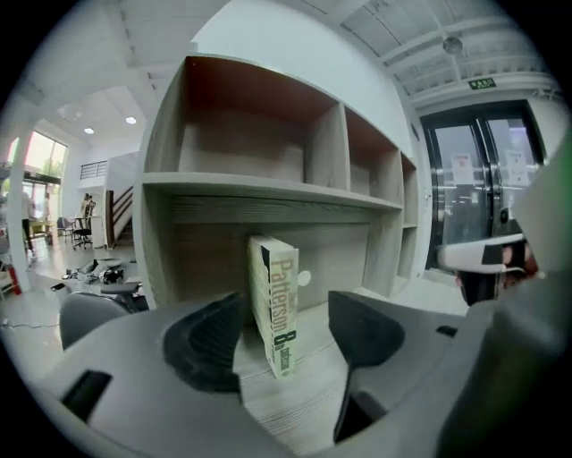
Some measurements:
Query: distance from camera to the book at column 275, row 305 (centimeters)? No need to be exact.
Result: 15 centimeters.
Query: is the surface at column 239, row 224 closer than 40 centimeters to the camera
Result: Yes.
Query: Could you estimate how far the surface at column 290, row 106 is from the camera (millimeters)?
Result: 235 millimeters.
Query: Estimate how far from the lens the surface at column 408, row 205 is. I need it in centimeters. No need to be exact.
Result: 51 centimeters.
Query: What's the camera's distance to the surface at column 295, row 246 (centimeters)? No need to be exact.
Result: 35 centimeters.
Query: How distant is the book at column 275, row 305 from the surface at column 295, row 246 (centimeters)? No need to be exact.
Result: 21 centimeters.
